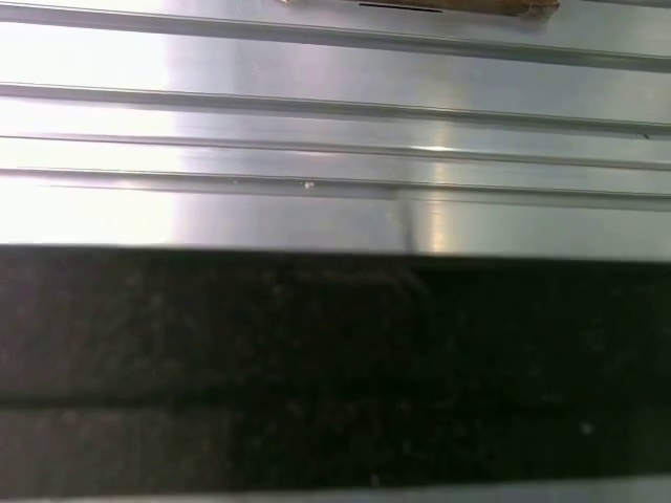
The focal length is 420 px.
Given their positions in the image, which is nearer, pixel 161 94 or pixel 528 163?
pixel 161 94

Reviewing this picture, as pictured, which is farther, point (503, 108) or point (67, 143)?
point (503, 108)

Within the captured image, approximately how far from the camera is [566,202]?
0.744ft

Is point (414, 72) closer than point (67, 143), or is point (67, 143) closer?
point (67, 143)

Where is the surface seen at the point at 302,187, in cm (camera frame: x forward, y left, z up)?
(21.1, 1.7, 3.5)

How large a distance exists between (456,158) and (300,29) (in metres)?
0.106

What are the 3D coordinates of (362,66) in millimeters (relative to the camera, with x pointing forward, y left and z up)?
(216, -14, 100)

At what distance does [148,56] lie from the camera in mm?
203

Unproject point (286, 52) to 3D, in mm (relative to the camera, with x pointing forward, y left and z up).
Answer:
(211, 25, 105)

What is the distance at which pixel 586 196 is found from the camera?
229 mm

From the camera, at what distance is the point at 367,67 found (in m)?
0.216

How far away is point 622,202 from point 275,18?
21.3 cm

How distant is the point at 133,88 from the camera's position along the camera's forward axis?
201 mm

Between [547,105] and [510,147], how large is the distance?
0.107 feet

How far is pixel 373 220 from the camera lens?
21.4 centimetres

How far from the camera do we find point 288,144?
21.1cm

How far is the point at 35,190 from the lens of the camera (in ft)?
0.639

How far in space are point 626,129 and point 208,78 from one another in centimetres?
23.1

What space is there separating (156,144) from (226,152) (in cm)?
3.4

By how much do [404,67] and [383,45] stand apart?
0.016m

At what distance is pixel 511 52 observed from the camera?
226 millimetres
